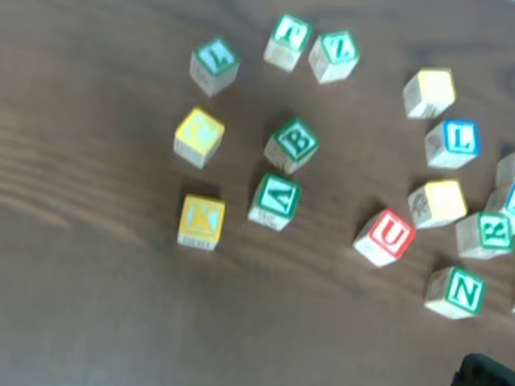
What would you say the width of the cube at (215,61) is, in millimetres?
Around 38 mm across.

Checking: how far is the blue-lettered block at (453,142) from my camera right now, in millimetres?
Estimated at 406 mm.

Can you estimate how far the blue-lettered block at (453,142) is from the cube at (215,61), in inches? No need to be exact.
It's about 8 in.

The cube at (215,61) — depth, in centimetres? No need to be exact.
Maybe 40 cm.

